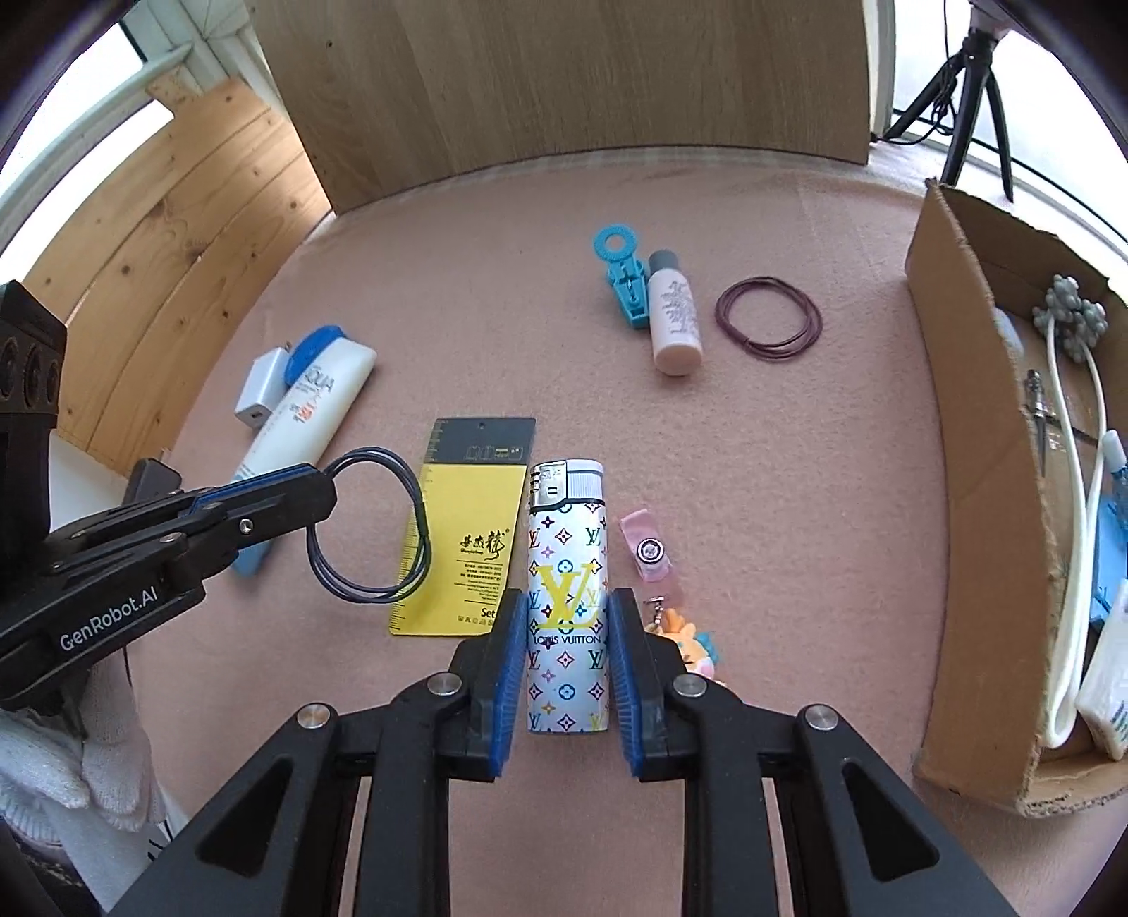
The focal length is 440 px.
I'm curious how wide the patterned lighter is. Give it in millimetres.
21 mm

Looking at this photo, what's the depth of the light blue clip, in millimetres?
182 mm

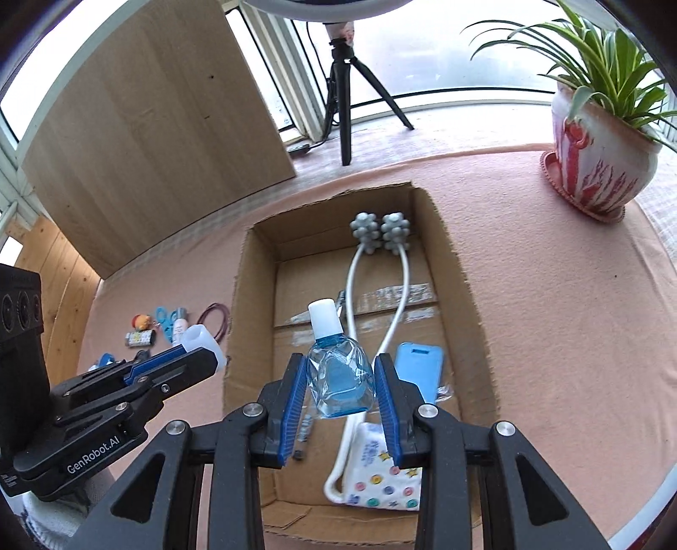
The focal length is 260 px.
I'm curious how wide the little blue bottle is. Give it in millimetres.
26 mm

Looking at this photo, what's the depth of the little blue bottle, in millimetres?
110 mm

